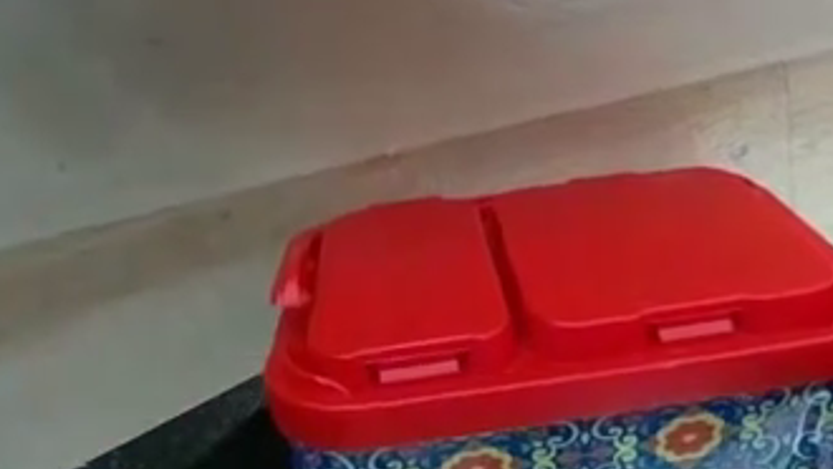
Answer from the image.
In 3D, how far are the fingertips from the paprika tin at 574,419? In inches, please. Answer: 1.1
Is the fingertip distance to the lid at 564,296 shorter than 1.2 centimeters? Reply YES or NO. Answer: NO
